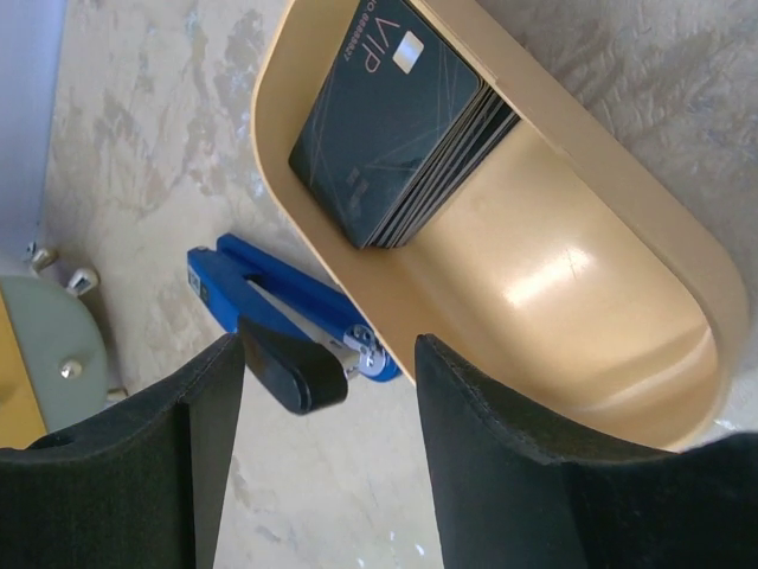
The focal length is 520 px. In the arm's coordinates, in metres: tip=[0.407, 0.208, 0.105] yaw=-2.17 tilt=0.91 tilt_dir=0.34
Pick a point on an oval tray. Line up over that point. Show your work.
Oval tray: at (557, 273)
Spot straight below the gripper: (490, 269)
Offset right in the image ≈ 0.027 m
Offset up in the image ≈ 0.005 m
Image right, in the arm's axes = (cos(yaw), sin(yaw)) = (cos(-2.17), sin(-2.17)) = (-0.564, -0.826)
Image up, in the arm's axes = (-sin(yaw), cos(yaw)) = (0.826, -0.564)
Move = offset right × image right + offset up × image up = 0.027 × (-0.564, -0.826) + 0.005 × (0.826, -0.564) = (-0.011, -0.025) m
Target = tip + move = (0.407, 0.208) + (-0.011, -0.025) = (0.396, 0.183) m
Distance to move = √((-0.011)² + (-0.025)²) = 0.027 m
Lined up before moving (within 0.02 m)? 0.027 ≥ 0.02, so no
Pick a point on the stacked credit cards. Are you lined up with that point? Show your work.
Stacked credit cards: at (403, 119)
Spot straight below the gripper: (490, 269)
Offset right in the image ≈ -0.022 m
Offset up in the image ≈ 0.057 m
Image right, in the arm's axes = (cos(yaw), sin(yaw)) = (cos(-2.17), sin(-2.17)) = (-0.564, -0.826)
Image up, in the arm's axes = (-sin(yaw), cos(yaw)) = (0.826, -0.564)
Move = offset right × image right + offset up × image up = -0.022 × (-0.564, -0.826) + 0.057 × (0.826, -0.564) = (0.059, -0.014) m
Target = tip + move = (0.407, 0.208) + (0.059, -0.014) = (0.466, 0.194) m
Distance to move = √(0.059² + (-0.014)²) = 0.061 m
Lined up (within 0.02 m)? 0.061 ≥ 0.02, so no
